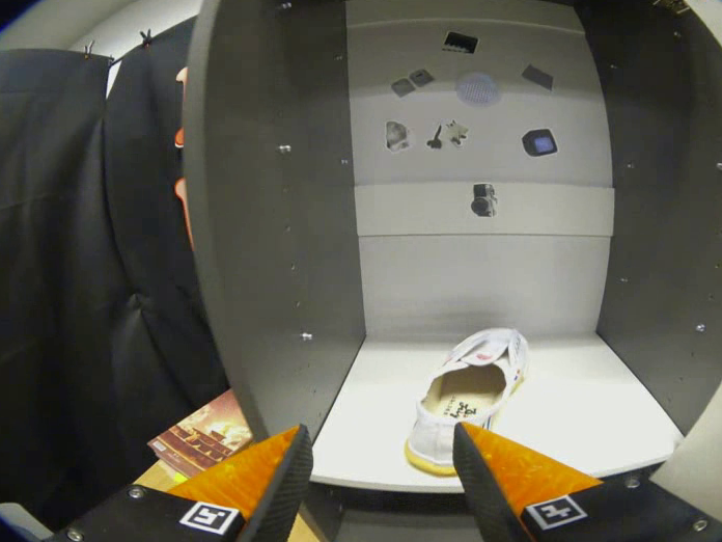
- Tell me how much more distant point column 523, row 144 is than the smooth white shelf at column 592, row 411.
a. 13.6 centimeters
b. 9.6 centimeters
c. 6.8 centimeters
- b. 9.6 centimeters
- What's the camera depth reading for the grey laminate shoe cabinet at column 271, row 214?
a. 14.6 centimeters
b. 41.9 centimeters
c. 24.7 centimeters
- c. 24.7 centimeters
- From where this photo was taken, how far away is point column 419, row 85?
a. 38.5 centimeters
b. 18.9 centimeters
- a. 38.5 centimeters
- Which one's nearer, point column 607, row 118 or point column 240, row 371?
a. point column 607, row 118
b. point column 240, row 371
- b. point column 240, row 371
